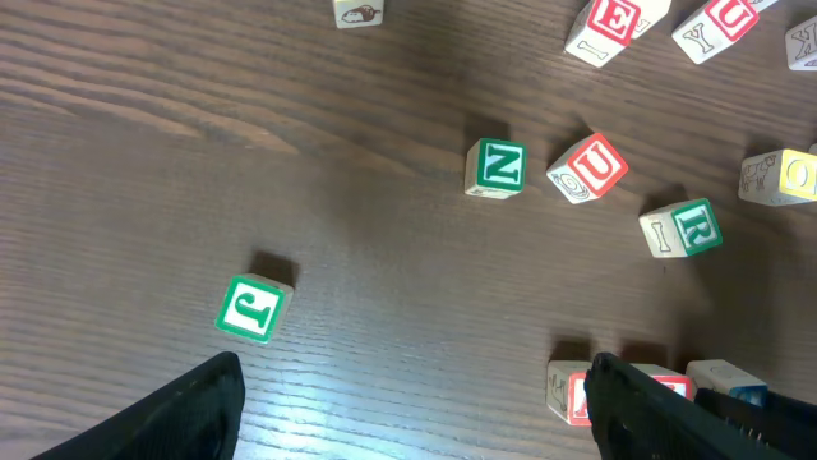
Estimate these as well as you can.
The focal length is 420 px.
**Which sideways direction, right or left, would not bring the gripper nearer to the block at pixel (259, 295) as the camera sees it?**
right

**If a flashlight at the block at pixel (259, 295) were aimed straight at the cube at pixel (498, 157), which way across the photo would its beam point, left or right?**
right

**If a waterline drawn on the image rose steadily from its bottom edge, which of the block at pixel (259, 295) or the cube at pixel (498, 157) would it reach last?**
the cube

